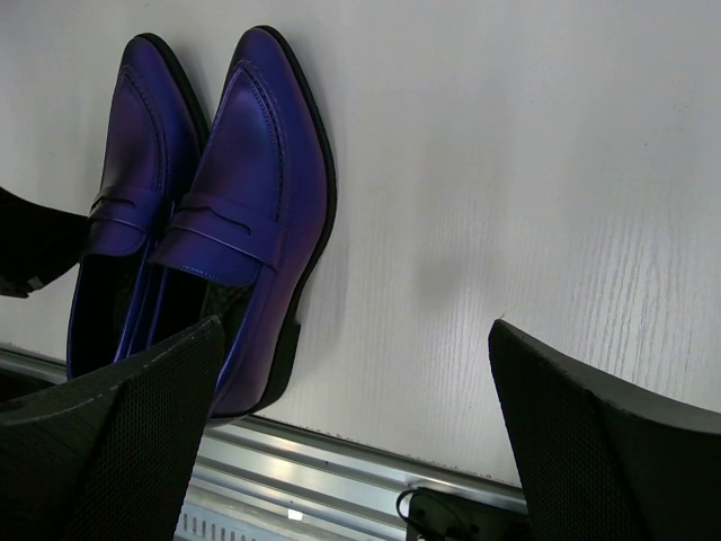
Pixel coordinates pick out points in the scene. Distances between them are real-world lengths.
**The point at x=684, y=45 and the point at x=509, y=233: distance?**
It comes to 146 millimeters.

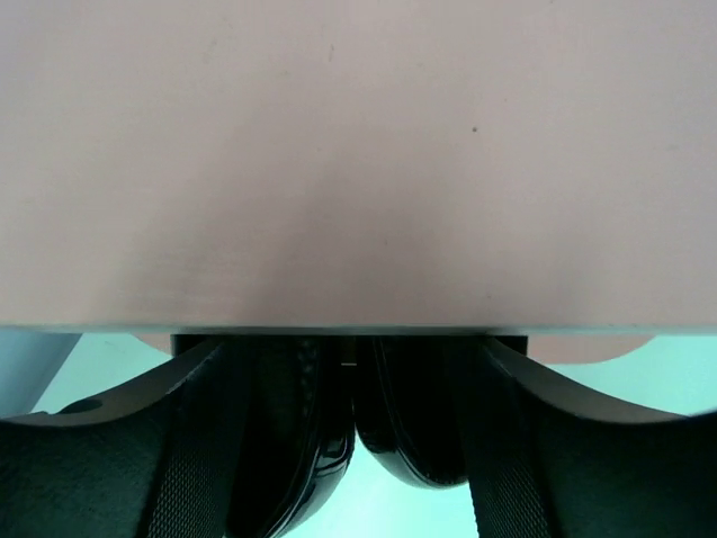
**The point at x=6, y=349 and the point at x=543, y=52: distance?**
It comes to 499 millimeters.

